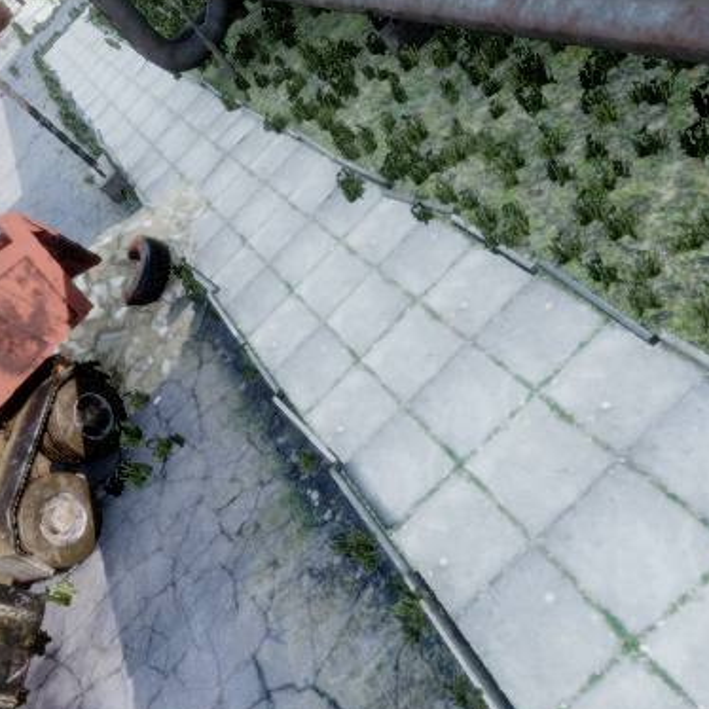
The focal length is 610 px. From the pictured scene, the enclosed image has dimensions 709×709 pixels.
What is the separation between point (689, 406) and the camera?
5178 millimetres

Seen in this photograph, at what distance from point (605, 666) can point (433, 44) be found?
9329 mm

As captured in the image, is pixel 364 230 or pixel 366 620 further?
pixel 364 230

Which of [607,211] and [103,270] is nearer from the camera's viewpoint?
[607,211]

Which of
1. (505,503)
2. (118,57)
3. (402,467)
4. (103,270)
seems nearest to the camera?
(505,503)

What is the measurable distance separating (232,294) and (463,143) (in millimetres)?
4188

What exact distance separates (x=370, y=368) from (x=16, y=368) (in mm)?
4725

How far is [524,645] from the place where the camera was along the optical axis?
4.94 m

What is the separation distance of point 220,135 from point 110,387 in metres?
6.60

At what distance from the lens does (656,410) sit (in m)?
5.32

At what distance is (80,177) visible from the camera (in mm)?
17348

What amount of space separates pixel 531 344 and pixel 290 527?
323 centimetres

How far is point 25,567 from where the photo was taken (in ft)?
24.4

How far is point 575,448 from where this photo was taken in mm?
5518

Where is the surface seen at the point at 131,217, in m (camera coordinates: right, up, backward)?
(-5.17, 3.17, -13.49)

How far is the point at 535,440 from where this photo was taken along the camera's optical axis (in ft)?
18.8

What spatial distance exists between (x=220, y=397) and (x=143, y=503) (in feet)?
5.95

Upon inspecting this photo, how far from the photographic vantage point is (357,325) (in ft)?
25.4

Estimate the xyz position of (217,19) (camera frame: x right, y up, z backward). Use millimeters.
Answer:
(-3212, 7727, -13588)

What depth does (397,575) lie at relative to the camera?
578cm

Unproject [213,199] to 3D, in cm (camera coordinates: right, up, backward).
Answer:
(-285, 308, -1178)

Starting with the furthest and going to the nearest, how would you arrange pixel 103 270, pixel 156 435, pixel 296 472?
pixel 103 270 > pixel 156 435 > pixel 296 472
